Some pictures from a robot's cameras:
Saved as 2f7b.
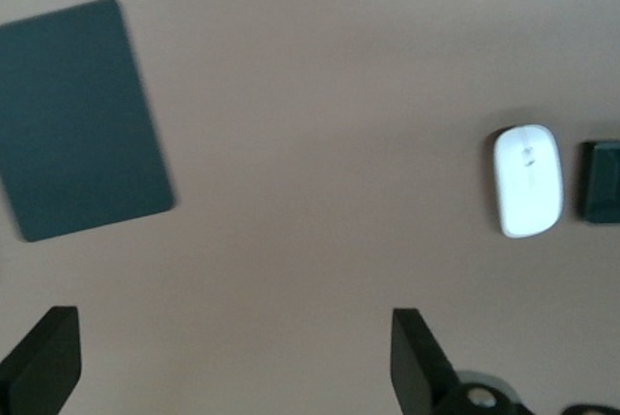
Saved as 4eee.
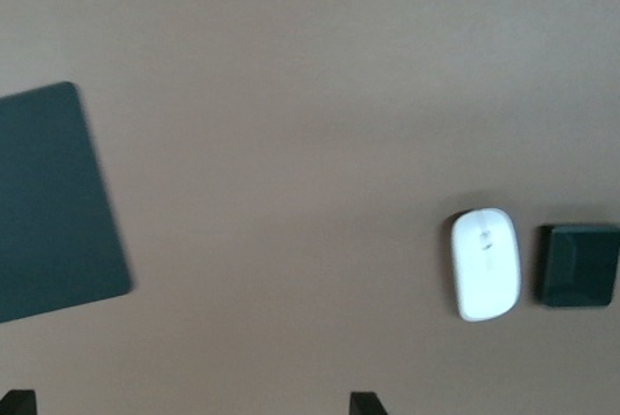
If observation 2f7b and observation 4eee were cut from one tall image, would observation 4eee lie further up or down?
Up.

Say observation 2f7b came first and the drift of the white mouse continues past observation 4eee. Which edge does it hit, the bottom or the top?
The bottom.

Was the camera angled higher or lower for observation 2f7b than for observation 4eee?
Lower.

